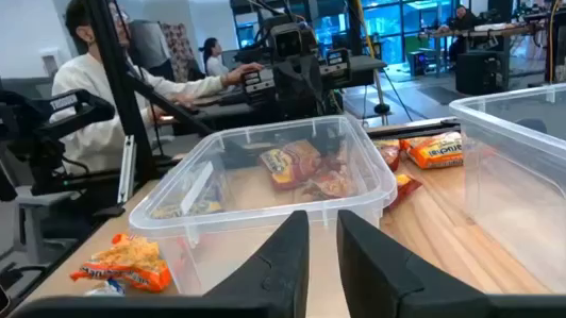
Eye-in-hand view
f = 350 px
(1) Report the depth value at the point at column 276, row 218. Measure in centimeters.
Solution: 21.9 centimetres
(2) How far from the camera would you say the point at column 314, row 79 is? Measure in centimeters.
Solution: 54.5 centimetres
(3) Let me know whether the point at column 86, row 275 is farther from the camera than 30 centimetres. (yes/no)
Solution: yes
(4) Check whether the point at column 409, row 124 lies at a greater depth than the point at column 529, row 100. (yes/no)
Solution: yes
